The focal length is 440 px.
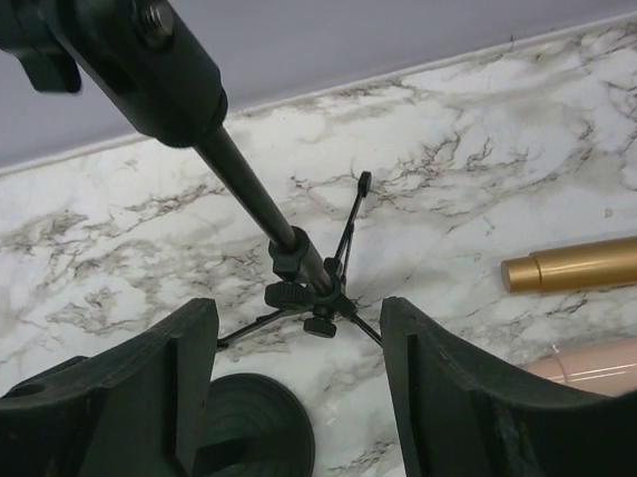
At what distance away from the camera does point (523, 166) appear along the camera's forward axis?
0.355 metres

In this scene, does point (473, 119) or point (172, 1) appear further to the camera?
point (473, 119)

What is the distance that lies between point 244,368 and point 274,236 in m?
0.198

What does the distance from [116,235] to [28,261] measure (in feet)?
0.311

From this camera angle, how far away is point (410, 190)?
36.7 centimetres

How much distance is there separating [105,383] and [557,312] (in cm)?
31.8

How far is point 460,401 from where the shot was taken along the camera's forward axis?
69 mm

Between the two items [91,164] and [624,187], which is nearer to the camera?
[624,187]

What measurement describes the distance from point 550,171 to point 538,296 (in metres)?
0.103

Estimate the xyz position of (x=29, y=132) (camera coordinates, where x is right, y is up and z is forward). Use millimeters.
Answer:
(-285, 104, 429)

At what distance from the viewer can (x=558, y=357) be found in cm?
28.6

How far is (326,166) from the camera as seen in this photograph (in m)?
0.390

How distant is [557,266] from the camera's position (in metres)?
0.298

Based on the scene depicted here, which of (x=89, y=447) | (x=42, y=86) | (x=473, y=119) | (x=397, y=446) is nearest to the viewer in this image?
(x=89, y=447)

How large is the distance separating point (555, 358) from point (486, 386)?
0.256 metres

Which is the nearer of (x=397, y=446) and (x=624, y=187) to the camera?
(x=397, y=446)

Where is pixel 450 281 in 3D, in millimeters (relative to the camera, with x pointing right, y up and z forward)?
(101, -33, 335)

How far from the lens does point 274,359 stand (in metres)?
0.340

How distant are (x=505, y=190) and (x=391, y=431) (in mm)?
207

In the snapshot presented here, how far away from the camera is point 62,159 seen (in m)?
0.452

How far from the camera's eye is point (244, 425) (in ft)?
1.024

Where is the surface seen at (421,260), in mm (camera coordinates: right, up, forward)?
(81, -18, 345)

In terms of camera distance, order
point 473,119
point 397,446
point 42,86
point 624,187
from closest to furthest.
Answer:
1. point 42,86
2. point 397,446
3. point 624,187
4. point 473,119
